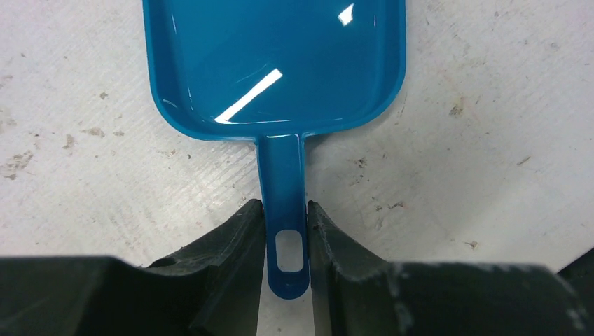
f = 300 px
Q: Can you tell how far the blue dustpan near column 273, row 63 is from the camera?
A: ~15.6 centimeters
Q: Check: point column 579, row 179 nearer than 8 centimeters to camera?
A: nope
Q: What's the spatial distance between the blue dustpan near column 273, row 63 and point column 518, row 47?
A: ~12.4 centimeters
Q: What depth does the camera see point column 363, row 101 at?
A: ~15.5 centimeters
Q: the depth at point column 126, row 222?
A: ~16.8 centimeters
